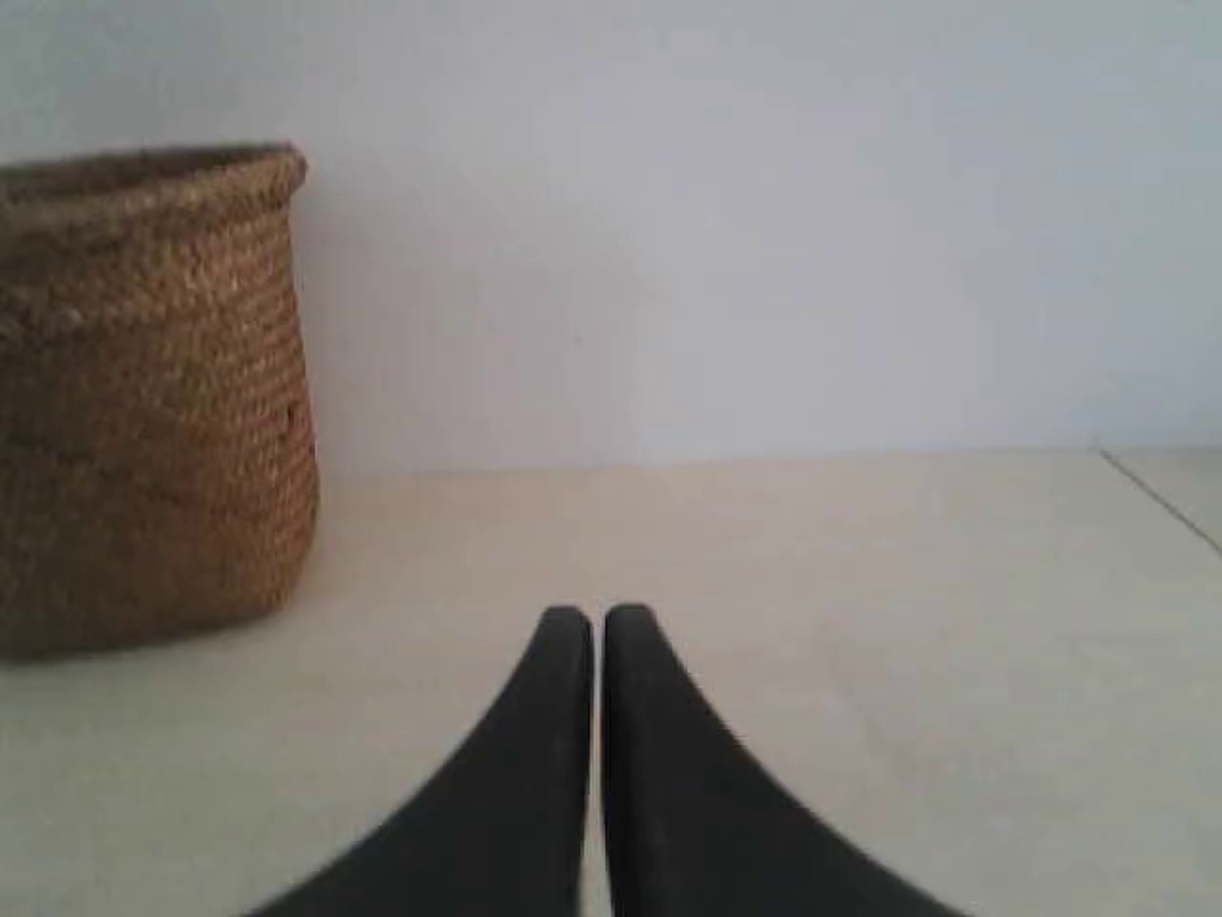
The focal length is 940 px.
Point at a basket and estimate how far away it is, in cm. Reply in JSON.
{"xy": [159, 472], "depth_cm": 47.9}
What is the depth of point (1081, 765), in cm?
39.9
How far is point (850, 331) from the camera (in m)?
0.662
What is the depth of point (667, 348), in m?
0.667
